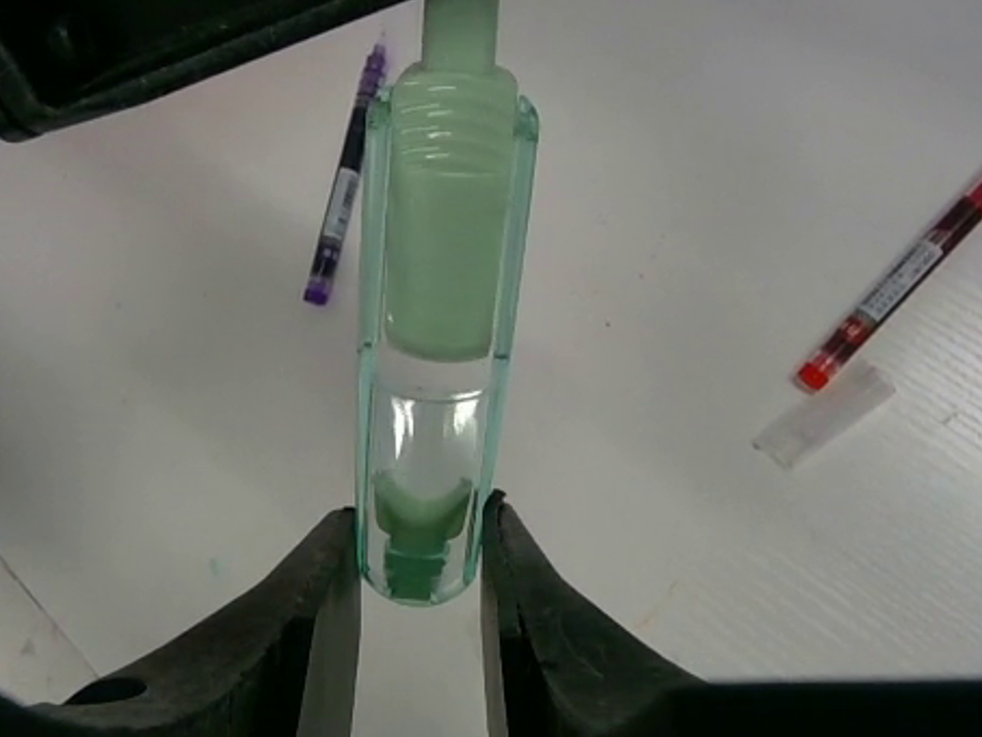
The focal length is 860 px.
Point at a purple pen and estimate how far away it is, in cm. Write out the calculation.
Position in the image: (340, 217)
Edge pixels: (314, 304), (382, 45)
Apparent span = √((382 - 314)² + (304 - 45)²) = 268 px
Physical span ≈ 11.5 cm
Depth = focal length × physical span / apparent span = 860 × 11.5 / 268 = 36.9 cm
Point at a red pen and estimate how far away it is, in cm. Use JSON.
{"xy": [963, 217], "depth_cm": 26.9}
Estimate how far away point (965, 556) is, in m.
0.259
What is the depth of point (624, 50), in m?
0.325
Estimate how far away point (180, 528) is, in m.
0.372
